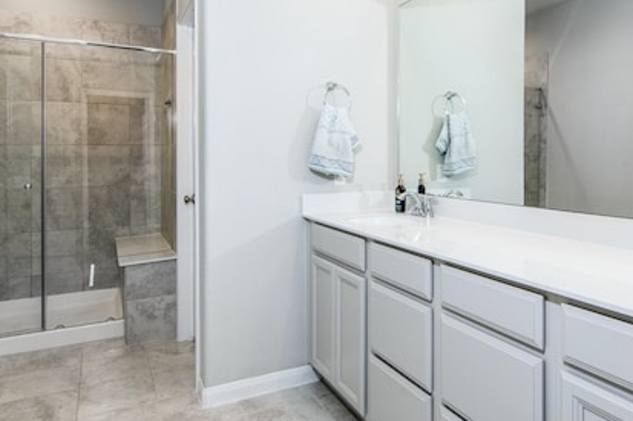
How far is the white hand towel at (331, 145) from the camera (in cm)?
240.8
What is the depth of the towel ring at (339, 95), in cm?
252.1
